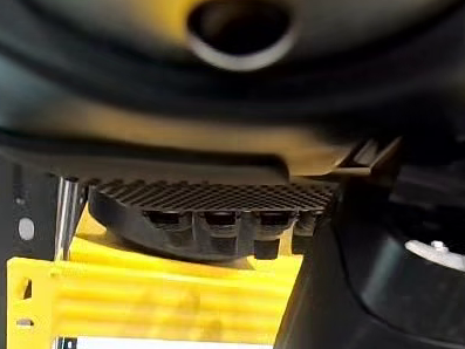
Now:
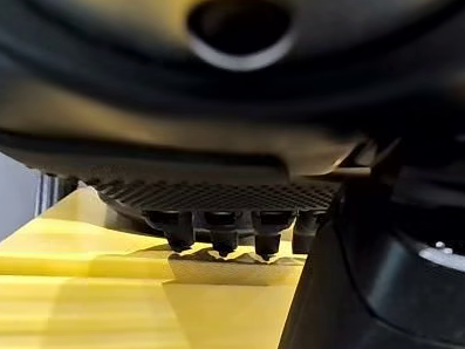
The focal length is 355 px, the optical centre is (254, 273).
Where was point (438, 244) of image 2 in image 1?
on the gripper
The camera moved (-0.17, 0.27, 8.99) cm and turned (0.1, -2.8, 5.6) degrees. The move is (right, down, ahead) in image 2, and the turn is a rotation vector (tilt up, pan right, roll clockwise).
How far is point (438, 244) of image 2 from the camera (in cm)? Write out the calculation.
Same point in image 1: it moves with the camera, so can't triangulate
Depth by eye ≈ 5.5 cm
